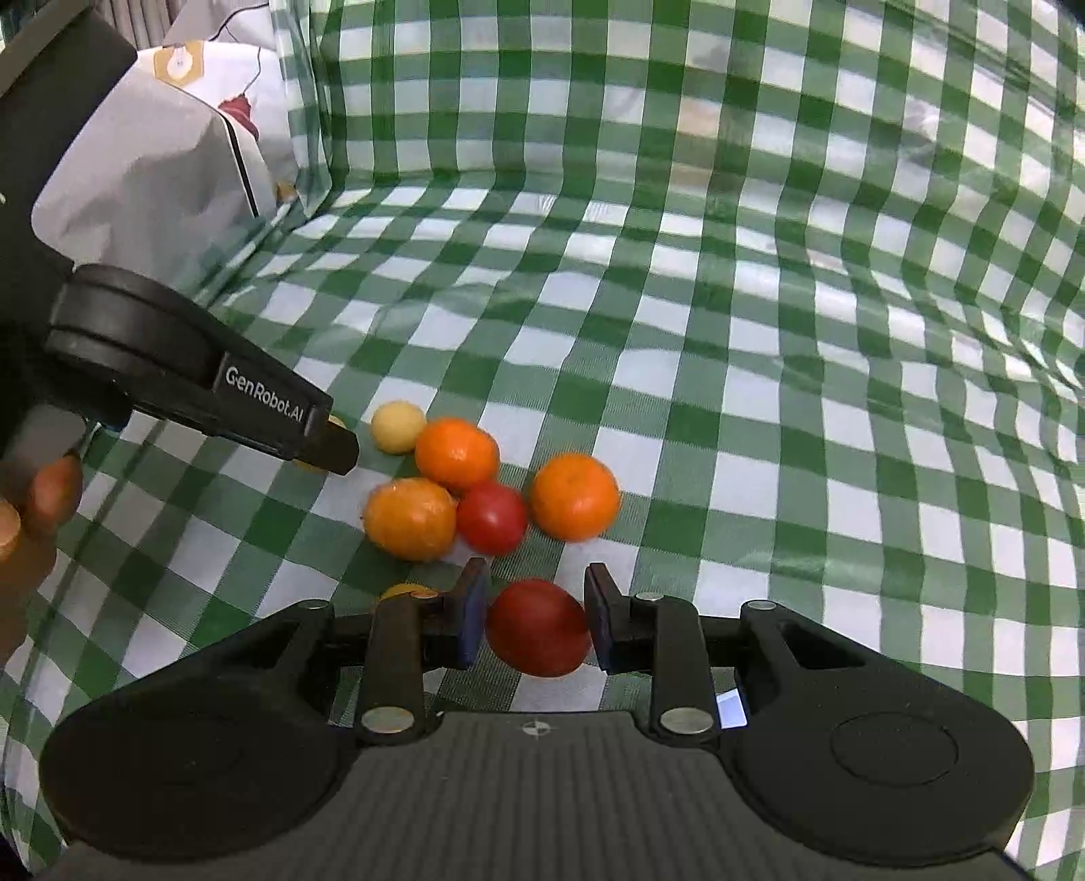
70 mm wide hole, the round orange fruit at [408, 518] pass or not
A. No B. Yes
B
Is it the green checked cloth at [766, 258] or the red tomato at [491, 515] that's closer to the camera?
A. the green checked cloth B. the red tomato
B
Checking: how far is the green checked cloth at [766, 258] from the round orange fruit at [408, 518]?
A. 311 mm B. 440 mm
A
